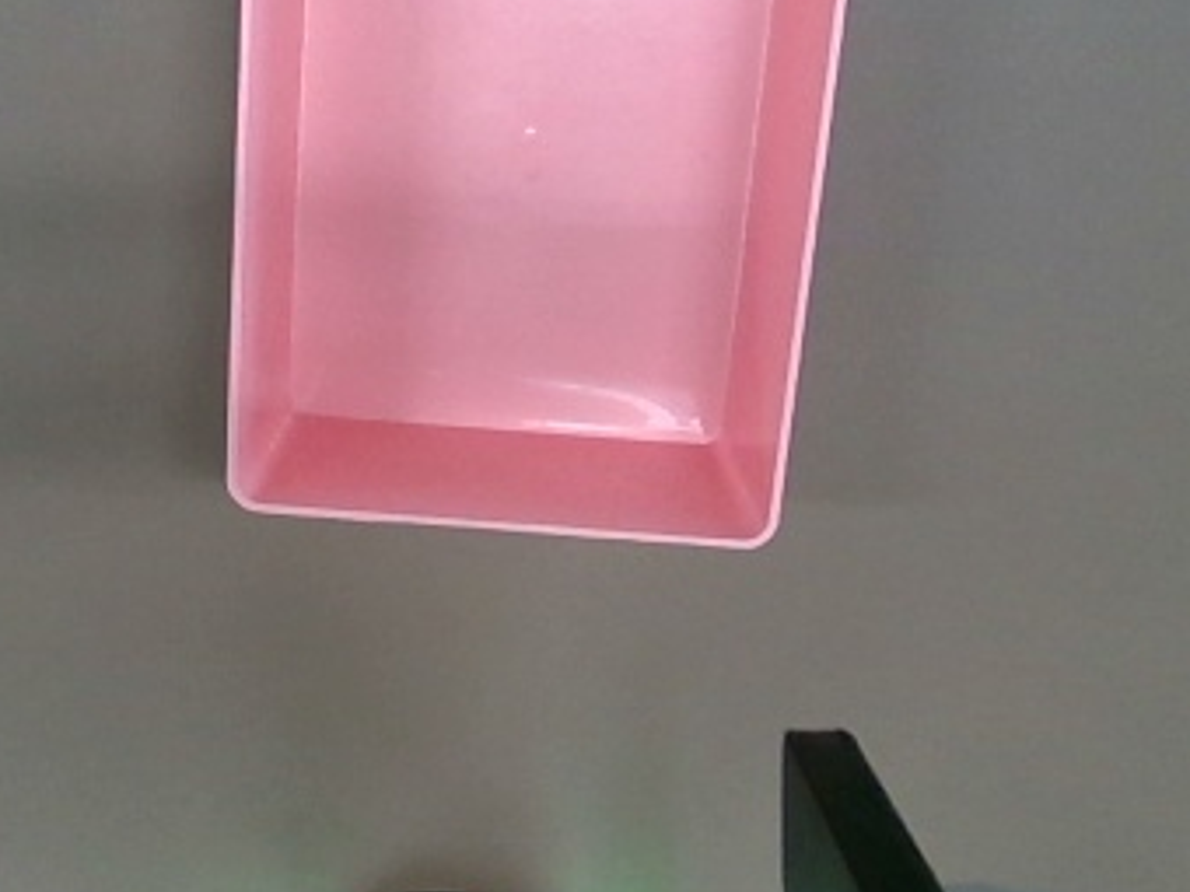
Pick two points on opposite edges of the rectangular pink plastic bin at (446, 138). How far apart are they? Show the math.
True size ~ 25.2 cm
Opposite edges: (239, 123), (819, 166)
Size in the image = sqrt((819 - 239)**2 + (166 - 123)**2) = 582 px
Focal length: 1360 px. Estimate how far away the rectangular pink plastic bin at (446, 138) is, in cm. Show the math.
Depth = focal length * true size / size in the image = 1360 * 25.2 / 582 = 58.9 cm
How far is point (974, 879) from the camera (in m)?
0.741
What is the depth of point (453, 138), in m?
0.657
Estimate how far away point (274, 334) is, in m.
0.654
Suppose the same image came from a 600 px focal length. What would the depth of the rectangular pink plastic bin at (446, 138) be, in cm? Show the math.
Depth = focal length * true size / size in the image = 600 * 25.2 / 582 = 26.0 cm
